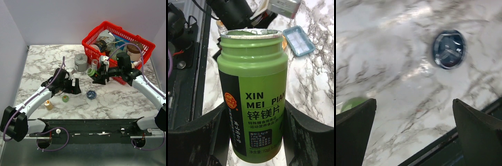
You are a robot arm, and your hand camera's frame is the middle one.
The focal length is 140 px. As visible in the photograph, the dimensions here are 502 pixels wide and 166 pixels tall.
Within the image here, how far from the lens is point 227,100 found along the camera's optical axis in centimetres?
9.5

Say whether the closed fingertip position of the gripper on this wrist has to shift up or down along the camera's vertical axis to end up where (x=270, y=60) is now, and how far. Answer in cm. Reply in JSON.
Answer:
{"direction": "up", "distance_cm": 3.3}

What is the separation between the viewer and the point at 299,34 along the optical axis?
0.45 metres

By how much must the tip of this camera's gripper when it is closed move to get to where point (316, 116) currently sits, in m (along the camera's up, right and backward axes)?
(-0.069, 0.168, -0.197)

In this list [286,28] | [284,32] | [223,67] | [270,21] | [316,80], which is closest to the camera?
[223,67]

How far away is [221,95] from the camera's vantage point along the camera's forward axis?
0.42 m

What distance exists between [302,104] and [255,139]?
302mm

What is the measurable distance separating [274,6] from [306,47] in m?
0.28

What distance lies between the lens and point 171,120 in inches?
16.05

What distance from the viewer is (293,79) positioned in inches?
15.72

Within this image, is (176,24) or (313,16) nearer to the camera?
(176,24)

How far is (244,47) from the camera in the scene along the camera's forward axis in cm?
7.2

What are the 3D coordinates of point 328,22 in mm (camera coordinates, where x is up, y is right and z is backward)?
(219, 282, -467)

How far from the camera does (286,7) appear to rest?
18.4cm

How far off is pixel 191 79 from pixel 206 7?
1.130 feet

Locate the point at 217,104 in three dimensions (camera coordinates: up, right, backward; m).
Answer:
(-0.063, -0.098, -0.406)

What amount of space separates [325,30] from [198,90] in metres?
0.47

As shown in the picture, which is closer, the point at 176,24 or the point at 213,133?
the point at 213,133

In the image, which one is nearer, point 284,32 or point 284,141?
point 284,141

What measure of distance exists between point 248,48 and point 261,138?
0.211 ft

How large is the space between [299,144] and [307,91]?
334 mm

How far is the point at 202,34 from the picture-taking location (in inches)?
21.18

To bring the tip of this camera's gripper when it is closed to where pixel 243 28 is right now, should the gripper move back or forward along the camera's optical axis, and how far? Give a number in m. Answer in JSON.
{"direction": "forward", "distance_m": 0.077}

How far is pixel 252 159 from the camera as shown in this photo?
0.355 feet

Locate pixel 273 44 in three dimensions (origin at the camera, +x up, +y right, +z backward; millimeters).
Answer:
(21, 12, -74)

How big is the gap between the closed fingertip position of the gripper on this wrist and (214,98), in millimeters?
291

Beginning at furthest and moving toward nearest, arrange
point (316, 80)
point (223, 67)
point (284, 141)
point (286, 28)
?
point (286, 28) → point (316, 80) → point (284, 141) → point (223, 67)
